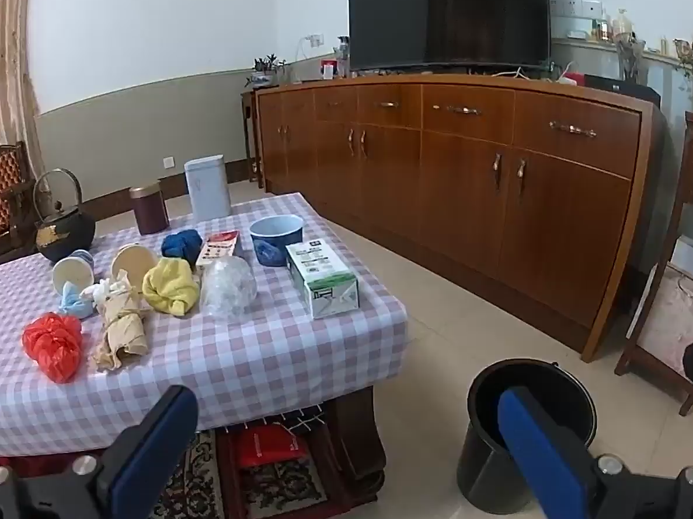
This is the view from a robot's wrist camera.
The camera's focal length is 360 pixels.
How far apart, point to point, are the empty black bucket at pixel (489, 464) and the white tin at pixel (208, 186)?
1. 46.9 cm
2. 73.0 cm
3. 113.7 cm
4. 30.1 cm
2
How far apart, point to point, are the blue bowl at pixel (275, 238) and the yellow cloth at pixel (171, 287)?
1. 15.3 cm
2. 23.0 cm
1
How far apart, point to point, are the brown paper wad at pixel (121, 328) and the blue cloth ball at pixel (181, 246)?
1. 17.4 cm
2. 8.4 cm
1
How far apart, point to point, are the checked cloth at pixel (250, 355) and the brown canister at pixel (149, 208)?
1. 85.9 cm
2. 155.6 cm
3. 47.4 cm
3
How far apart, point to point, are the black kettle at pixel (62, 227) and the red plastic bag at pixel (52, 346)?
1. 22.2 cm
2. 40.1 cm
2
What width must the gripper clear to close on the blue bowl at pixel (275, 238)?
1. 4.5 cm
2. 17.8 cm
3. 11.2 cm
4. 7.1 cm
4
